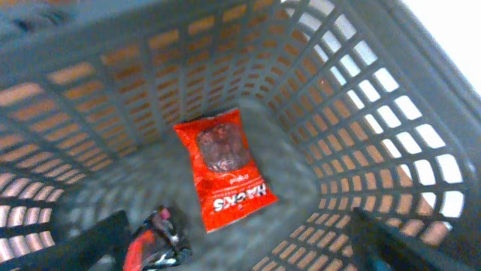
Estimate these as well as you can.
How far is the red plastic snack pouch at (x=234, y=194) laterally from where the fingertips are? (in inches)
Answer:
0.3 left
